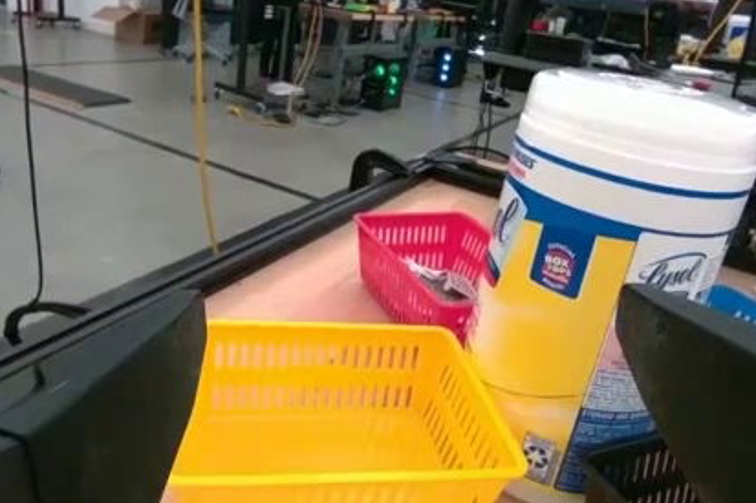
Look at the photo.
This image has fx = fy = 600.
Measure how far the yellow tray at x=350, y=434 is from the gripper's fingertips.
~0.243 metres
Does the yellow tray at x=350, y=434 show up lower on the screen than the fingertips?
yes
